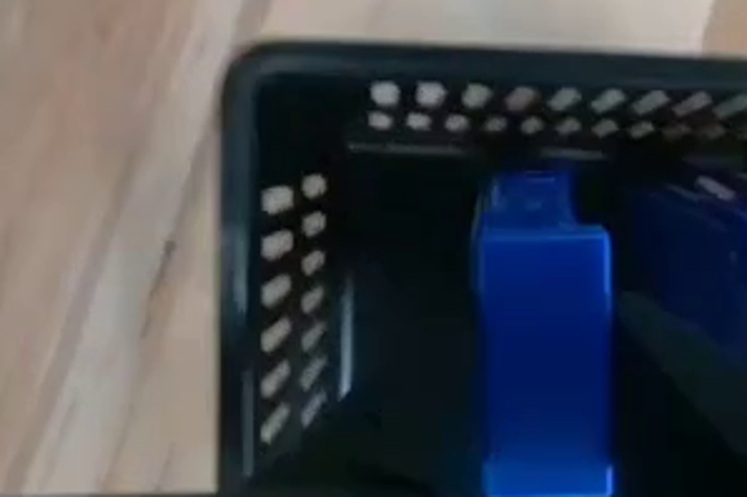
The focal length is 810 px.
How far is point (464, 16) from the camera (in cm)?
16.4
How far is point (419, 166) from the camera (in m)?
0.159
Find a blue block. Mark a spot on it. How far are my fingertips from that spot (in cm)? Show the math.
Where the fingertips would meet: at (555, 319), depth ≈ 10.9 cm
Blue block: at (542, 254), depth ≈ 9.4 cm
Forward = object depth - fingertip depth = 9.4 - 10.9 = -1.5 cm
Right of the fingertips ≈ -0.3 cm
Down from the fingertips ≈ -1.0 cm
Straight-line distance = sqrt(forward^2 + right^2 + down^2) = sqrt((-1.5)^2 + (-0.3)^2 + (-1.0)^2) = 1.8 cm
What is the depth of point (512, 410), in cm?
9.3
